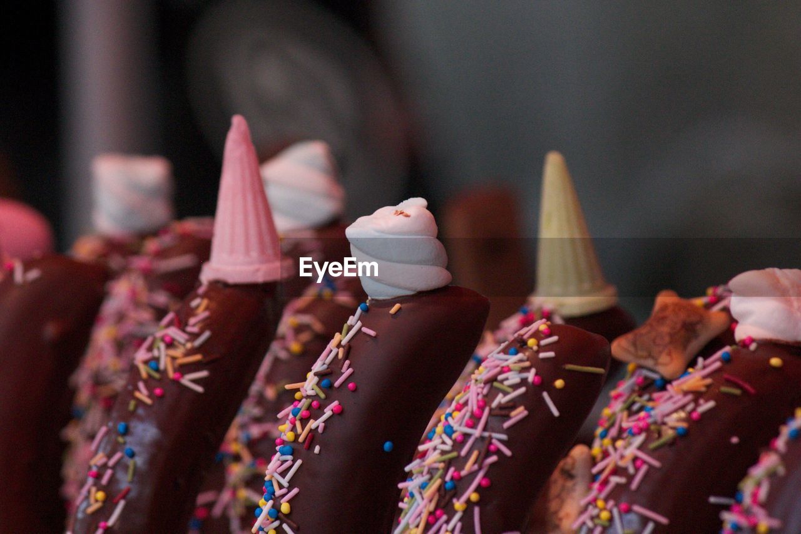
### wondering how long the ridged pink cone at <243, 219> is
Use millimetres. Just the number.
47

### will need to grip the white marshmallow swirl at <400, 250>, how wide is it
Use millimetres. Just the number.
22

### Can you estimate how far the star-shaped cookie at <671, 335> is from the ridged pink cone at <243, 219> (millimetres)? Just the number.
119

